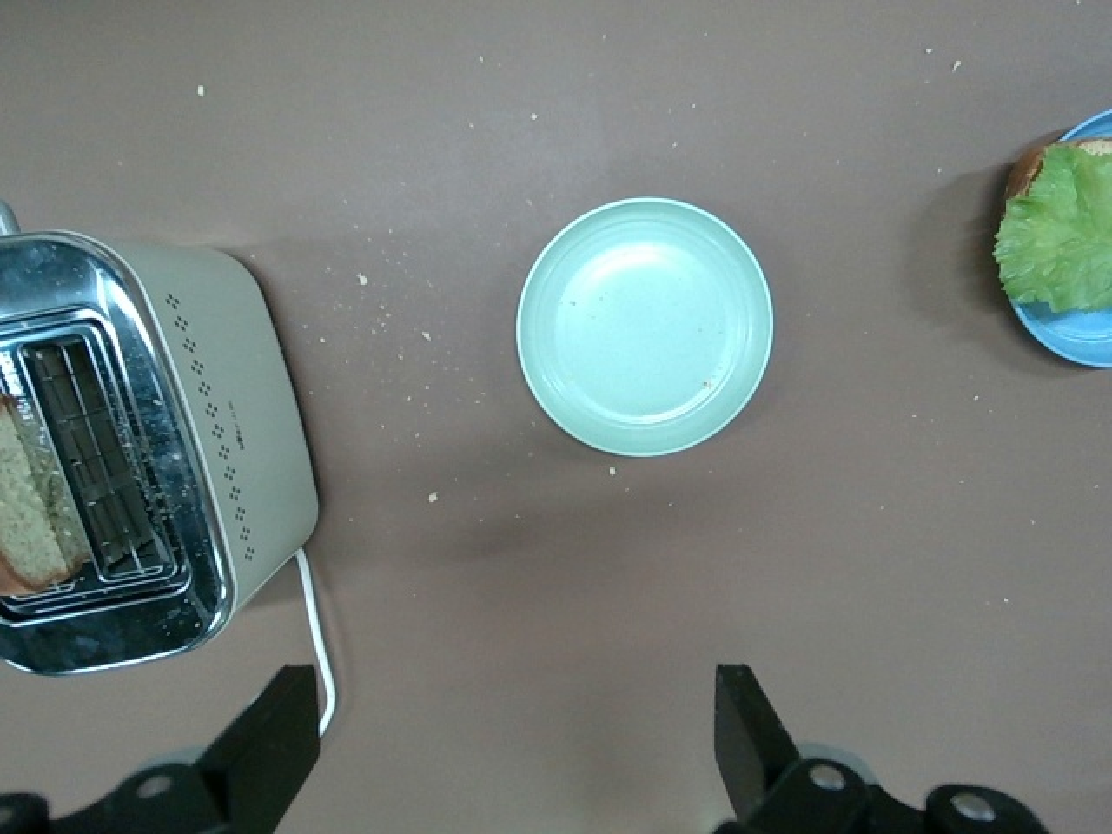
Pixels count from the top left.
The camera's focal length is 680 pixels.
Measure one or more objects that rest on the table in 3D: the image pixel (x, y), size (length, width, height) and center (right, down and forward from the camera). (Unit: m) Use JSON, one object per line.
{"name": "blue plate", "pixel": [645, 327], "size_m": [0.195, 0.194, 0.018], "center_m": [0.070, -0.068, 0.534]}

